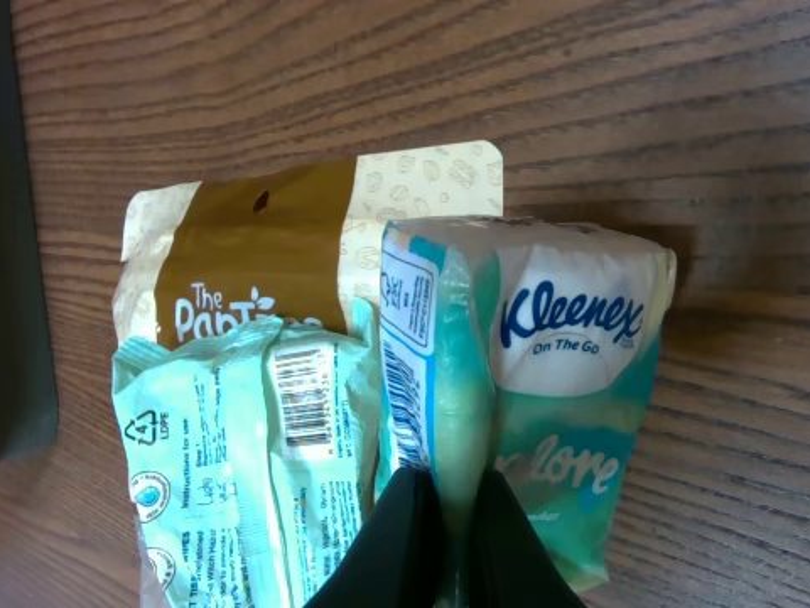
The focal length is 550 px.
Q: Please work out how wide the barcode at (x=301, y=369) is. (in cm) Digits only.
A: 1.3
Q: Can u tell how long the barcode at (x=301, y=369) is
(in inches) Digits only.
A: 1.0
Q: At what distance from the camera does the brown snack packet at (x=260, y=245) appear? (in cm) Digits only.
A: 16.0
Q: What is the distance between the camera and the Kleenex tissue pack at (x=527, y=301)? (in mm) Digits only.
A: 79
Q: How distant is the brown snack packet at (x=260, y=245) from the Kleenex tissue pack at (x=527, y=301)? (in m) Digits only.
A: 0.105
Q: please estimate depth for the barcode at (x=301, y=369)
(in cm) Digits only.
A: 13.8
